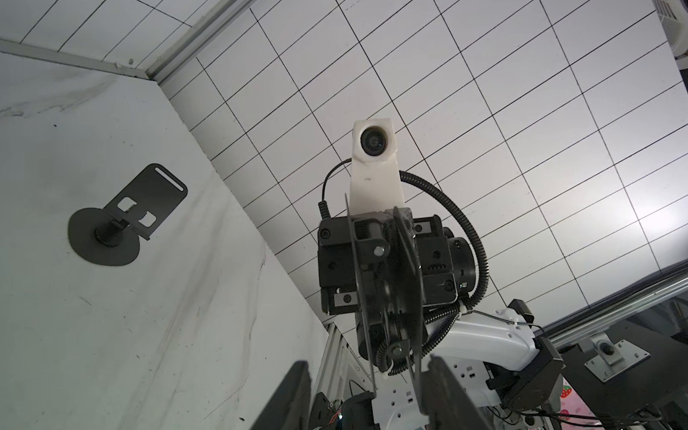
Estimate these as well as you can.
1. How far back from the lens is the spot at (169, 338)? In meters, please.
Roughly 0.420 m.
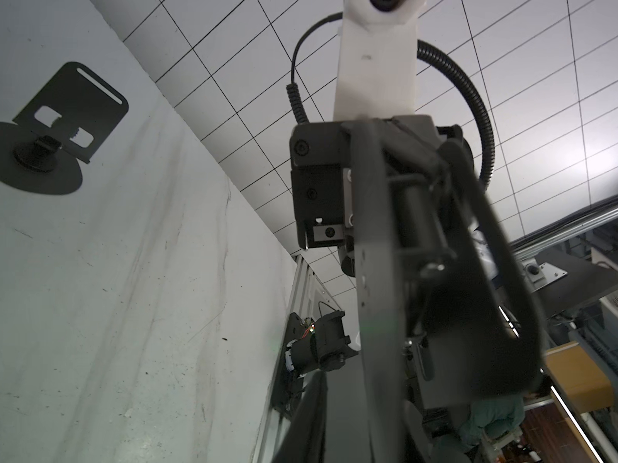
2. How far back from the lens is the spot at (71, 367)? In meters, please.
Roughly 0.275 m.
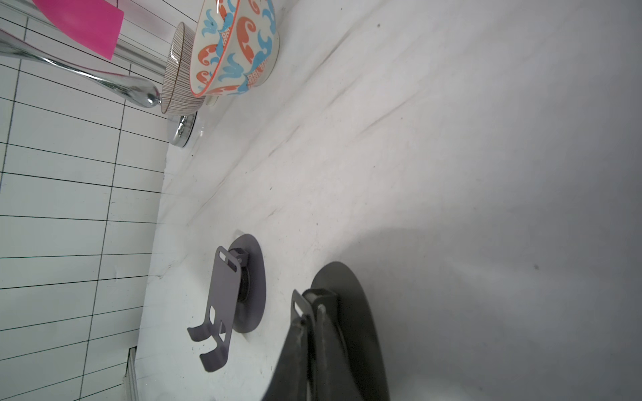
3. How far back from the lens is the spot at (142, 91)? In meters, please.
Roughly 0.402 m.
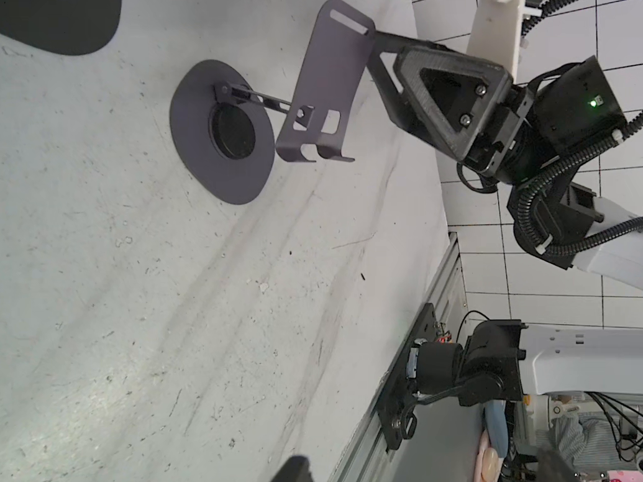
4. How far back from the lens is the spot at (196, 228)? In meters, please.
Roughly 0.273 m.
